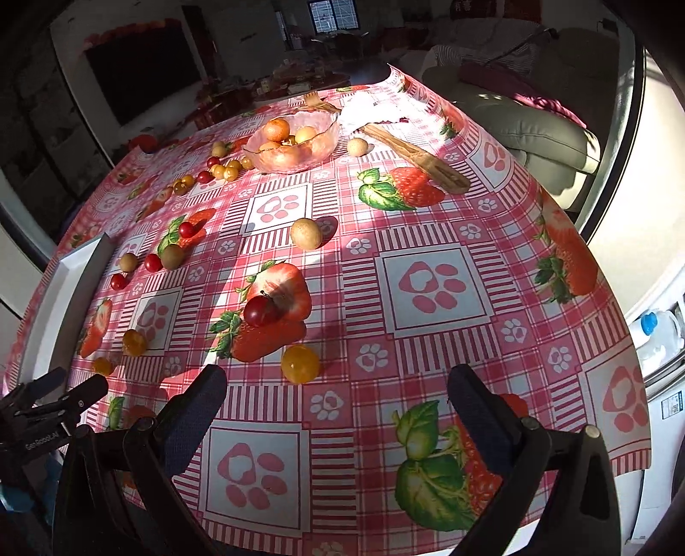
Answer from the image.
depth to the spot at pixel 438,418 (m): 0.13
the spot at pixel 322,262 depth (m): 0.21
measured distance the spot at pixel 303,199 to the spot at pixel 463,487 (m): 0.28
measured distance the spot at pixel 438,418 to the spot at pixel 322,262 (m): 0.14
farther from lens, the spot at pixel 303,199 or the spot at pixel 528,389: spot at pixel 303,199
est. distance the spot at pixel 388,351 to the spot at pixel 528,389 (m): 0.10
